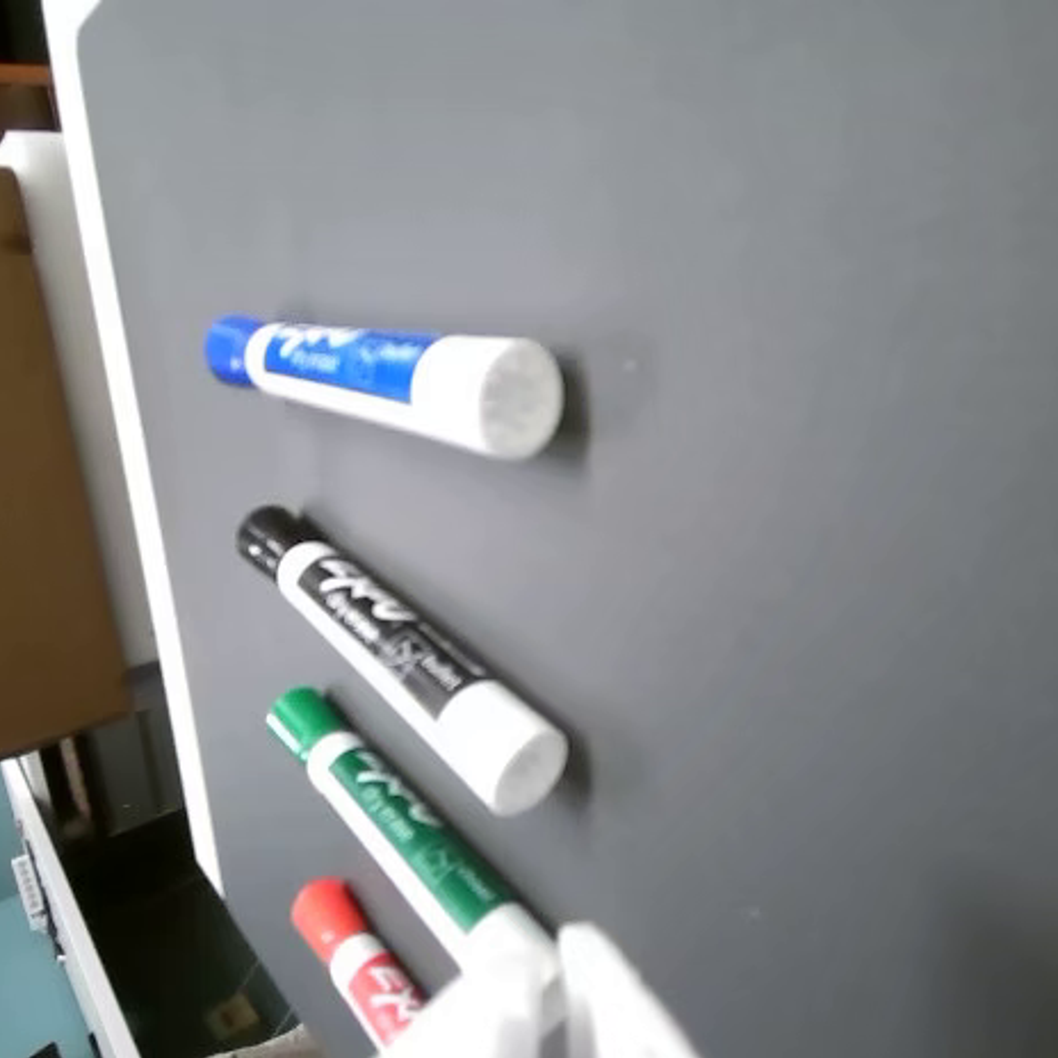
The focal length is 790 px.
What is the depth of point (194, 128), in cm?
21.7
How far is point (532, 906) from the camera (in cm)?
16.7
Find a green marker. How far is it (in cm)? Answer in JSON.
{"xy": [450, 888], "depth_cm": 17.2}
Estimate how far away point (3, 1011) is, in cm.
217.5
